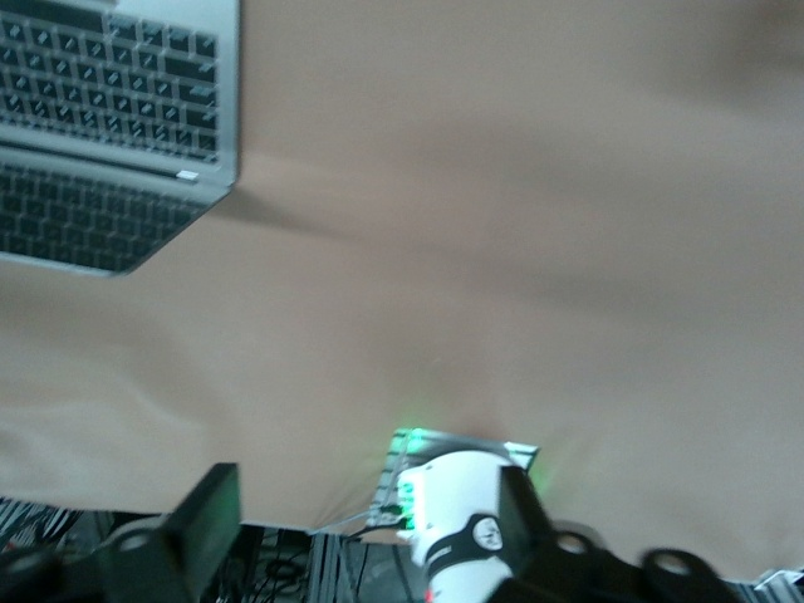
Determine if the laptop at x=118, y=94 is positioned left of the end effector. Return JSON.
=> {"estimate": true}
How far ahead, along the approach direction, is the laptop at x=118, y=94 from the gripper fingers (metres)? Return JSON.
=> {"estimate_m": 0.249}
